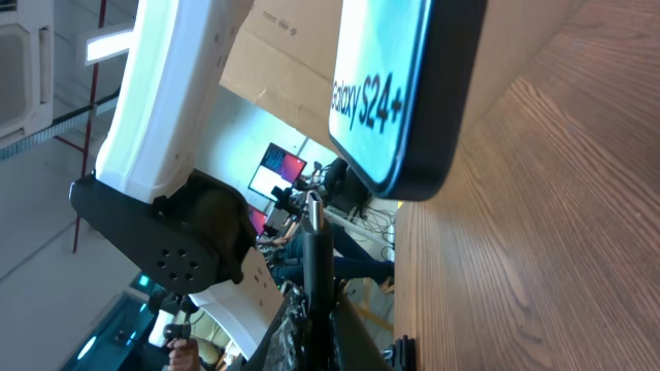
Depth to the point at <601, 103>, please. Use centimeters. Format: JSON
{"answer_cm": 42.7}

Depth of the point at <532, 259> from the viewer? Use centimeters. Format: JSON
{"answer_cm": 39.5}

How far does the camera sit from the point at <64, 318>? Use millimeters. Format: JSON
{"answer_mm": 4214}

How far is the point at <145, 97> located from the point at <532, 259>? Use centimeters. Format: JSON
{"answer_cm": 43.2}

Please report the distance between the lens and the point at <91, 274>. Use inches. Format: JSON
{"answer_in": 180.3}

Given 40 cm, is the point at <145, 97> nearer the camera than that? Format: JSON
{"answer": true}

